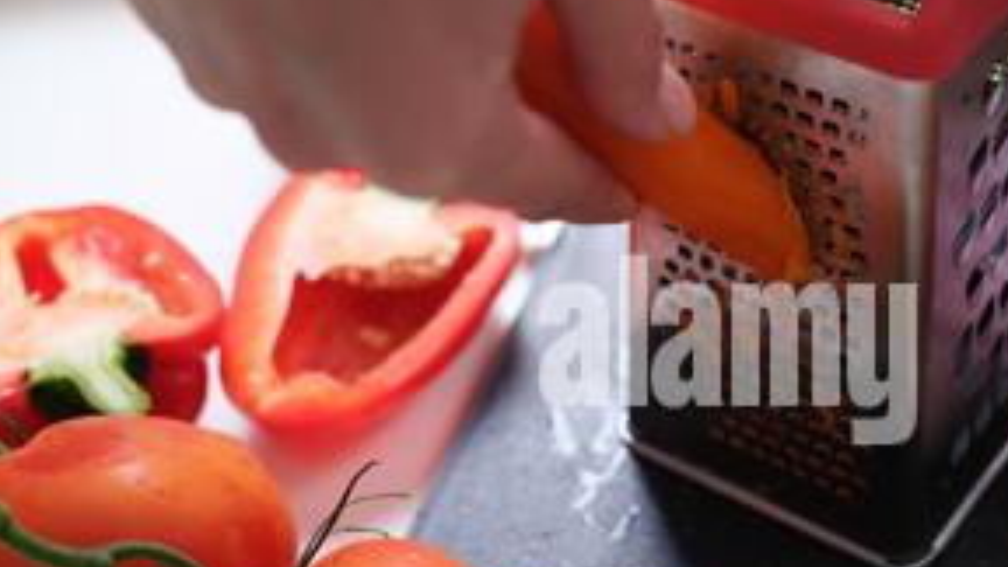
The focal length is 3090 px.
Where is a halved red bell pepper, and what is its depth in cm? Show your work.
Location: (355, 299)
Edge pixels: (225, 383), (498, 211)
Span in the image = √((498 - 225)² + (383 - 211)²) = 323 px
Actual span ≈ 8.1 cm
Distance from the camera = focal length · actual span / span in the image = 3090 · 8.1 / 323 = 77.5 cm
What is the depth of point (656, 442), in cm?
76.4
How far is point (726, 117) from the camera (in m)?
0.680
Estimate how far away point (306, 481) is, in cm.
76.0
